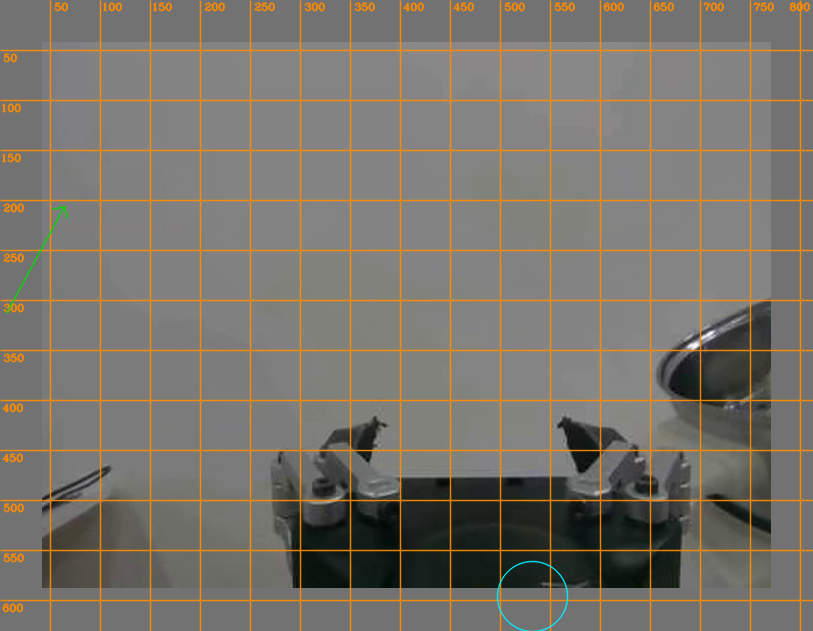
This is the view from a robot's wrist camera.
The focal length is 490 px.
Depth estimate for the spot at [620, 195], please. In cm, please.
58.1 cm
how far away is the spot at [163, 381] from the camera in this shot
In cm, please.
66.6 cm
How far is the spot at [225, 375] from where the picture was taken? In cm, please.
65.5 cm
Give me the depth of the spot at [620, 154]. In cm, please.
57.6 cm
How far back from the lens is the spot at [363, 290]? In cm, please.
62.3 cm
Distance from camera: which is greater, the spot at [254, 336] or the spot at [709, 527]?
the spot at [254, 336]
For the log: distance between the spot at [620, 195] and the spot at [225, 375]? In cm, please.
55.1 cm
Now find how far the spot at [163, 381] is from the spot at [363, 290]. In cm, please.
29.4 cm
